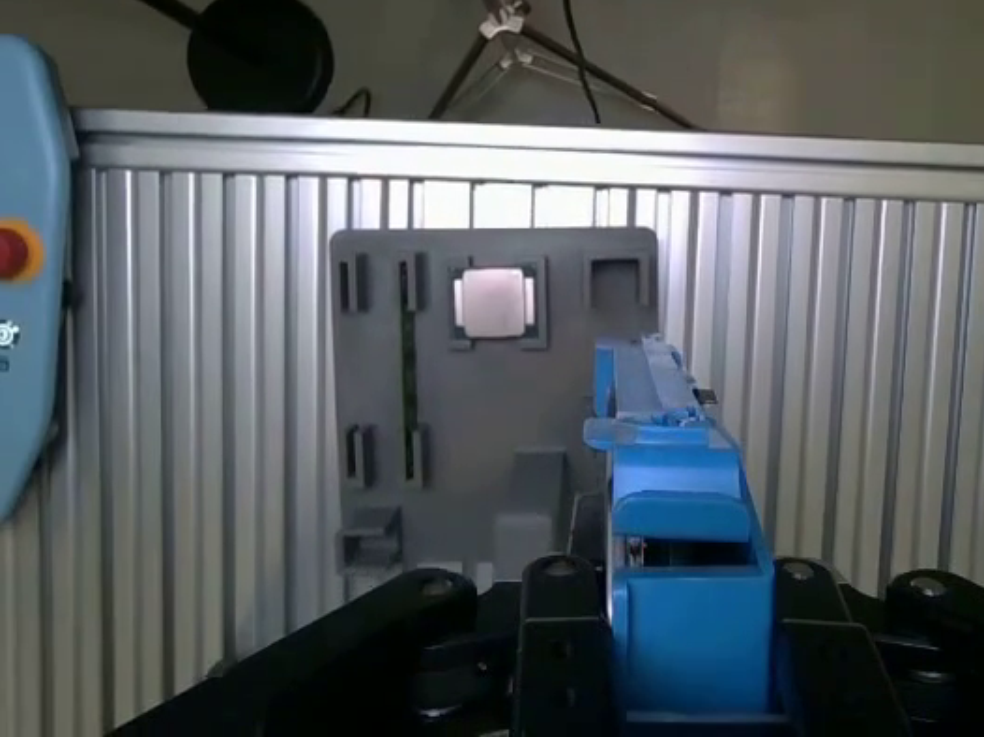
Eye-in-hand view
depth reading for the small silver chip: 453 millimetres.
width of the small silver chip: 51 millimetres.
